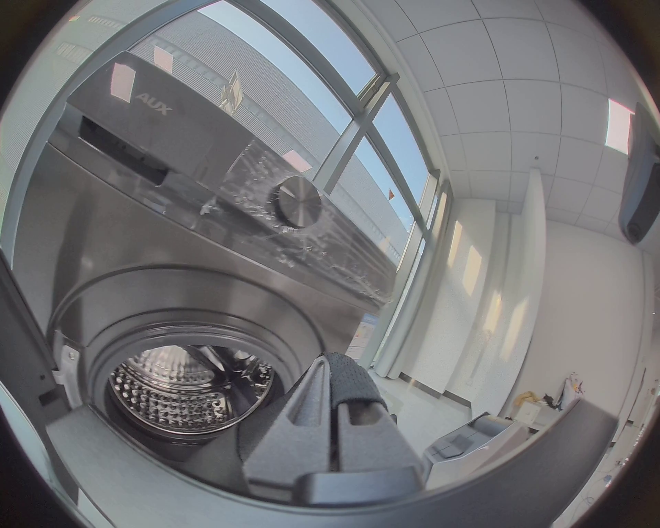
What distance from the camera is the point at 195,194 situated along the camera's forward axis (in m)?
0.131

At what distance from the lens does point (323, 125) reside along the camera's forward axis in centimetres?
108.1

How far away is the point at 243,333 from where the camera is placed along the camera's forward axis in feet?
0.644

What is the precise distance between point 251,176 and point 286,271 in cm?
11.5

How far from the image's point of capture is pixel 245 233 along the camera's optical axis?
0.562 feet

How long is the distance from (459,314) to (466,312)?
0.106m

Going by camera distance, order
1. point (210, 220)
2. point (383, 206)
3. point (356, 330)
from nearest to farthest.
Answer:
point (210, 220)
point (356, 330)
point (383, 206)

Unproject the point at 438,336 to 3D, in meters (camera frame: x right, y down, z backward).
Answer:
(1.364, 0.925, -1.945)

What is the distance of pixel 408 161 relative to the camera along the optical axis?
180.7 cm

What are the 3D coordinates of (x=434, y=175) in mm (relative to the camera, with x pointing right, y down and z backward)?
(1542, -1288, -2238)

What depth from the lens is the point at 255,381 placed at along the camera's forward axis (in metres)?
0.482

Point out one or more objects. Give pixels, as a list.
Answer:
- cloth (348,379)

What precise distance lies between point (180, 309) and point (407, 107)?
250.1cm

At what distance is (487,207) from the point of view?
210.1 centimetres

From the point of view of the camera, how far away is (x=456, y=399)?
1603mm

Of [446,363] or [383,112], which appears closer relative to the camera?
[383,112]

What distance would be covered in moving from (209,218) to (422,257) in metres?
2.380

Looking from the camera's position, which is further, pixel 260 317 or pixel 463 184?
pixel 463 184
